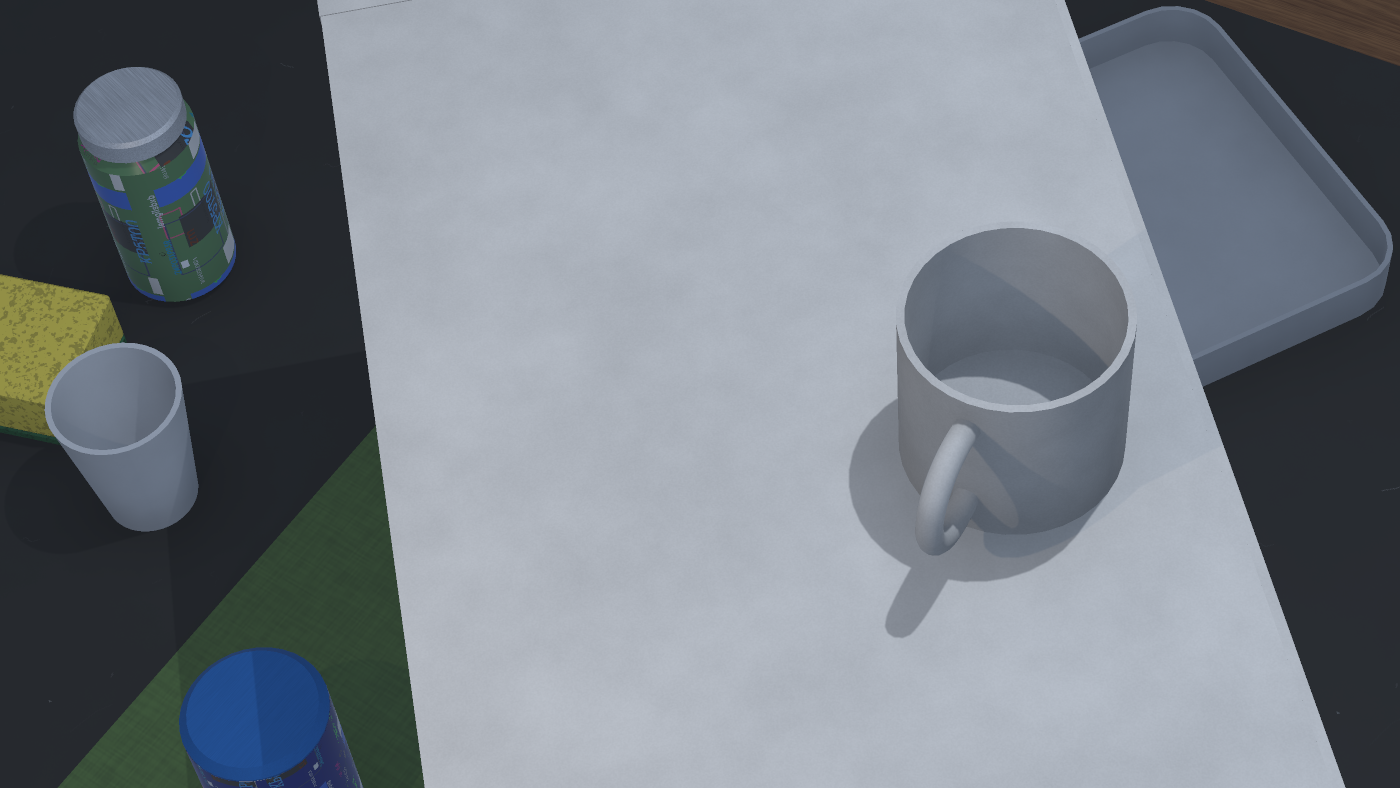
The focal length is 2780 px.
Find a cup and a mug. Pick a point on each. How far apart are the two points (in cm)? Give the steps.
Cup: pixel (122, 414), depth ≈ 141.0 cm
Mug: pixel (1012, 349), depth ≈ 105.2 cm
Gap across the image ≈ 41.2 cm
Depth gap = 141.0 - 105.2 = 35.8 cm
Distance = sqrt(gap across the image^2 + depth gap^2) = sqrt(41.2^2 + 35.8^2) = 54.6 cm
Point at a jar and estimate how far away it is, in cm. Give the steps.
Pixel: (154, 183)
Edges: (100, 204), (208, 164)
Apparent span = sqrt((208 - 100)^2 + (204 - 164)^2) = 115 px
True span ≈ 5.9 cm
Depth = focal length * true span / apparent span = 2780 * 5.9 / 115 = 142.6 cm
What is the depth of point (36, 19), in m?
1.63
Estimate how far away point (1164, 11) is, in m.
1.53
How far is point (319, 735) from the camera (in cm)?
119.8
